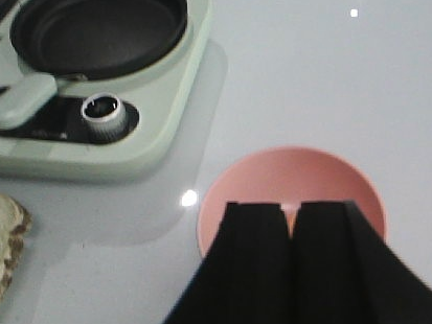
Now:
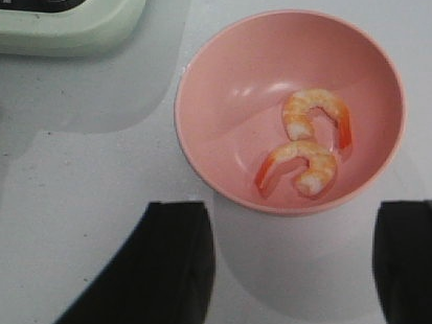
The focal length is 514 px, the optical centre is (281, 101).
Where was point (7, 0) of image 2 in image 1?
[64, 135]
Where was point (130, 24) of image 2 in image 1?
[160, 155]
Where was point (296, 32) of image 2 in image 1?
[294, 165]
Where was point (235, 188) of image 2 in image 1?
hidden
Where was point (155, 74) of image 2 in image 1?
[175, 197]
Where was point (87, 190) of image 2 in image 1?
[111, 298]
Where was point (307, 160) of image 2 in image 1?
hidden
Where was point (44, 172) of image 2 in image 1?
[75, 281]
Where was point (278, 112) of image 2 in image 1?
hidden
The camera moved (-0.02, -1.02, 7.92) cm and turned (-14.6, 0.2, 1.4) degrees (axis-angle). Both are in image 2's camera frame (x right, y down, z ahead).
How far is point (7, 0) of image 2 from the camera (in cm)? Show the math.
Match in image 1: (64, 135)
Lens distortion: small
Corrected for the turn = (64, 135) rotated by (14.6, -0.2, -1.4) degrees = (58, 8)
Shift in x = 58 - 7 = 51 px
Pixels from centre = 58 - 281 = -223 px
Depth = (focal length * move right - pixels from centre * move ahead) / shift = (514 * (-0.02) - (-223) * 7.92) / 51 = (-10.28 - (-1766.16)) / 51 = 1755.88 / 51 = 34.4 cm
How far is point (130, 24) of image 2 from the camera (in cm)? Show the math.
Match in image 1: (160, 155)
Lens distortion: small
Corrected for the turn = (160, 155) rotated by (14.6, -0.2, -1.4) degrees = (157, 26)
Shift in x = 157 - 130 = 27 px
Pixels from centre = 157 - 281 = -124 px
Depth = (focal length * move right - pixels from centre * move ahead) / shift = (514 * (-0.02) - (-124) * 7.92) / 27 = (-10.28 - (-982.08)) / 27 = 971.8 / 27 = 36.0 cm
